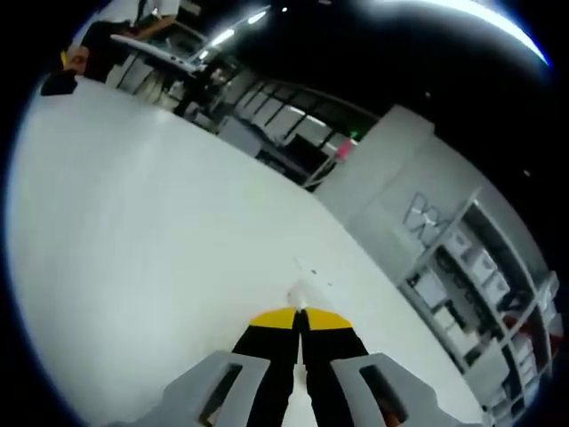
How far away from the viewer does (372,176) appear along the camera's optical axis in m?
2.35

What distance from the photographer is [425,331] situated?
51.0 cm

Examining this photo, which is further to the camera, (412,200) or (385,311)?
(412,200)

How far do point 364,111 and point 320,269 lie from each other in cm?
382.8

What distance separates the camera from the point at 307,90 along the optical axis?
3.94 m

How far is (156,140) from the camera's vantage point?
0.22 m

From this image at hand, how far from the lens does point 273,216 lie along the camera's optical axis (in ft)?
1.14

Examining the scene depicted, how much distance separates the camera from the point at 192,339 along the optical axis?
3.35 inches

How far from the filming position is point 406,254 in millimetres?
1037

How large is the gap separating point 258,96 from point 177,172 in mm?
6122

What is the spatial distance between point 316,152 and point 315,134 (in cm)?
129.3

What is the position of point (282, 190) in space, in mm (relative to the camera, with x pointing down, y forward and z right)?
(-90, 567, -43)

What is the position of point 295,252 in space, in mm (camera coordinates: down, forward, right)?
(50, 296, -1)

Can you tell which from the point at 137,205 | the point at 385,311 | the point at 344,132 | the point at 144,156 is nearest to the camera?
the point at 137,205

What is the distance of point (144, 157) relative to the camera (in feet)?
0.57

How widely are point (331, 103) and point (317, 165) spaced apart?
2163mm

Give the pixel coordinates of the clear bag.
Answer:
[302,289]

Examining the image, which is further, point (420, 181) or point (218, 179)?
point (420, 181)
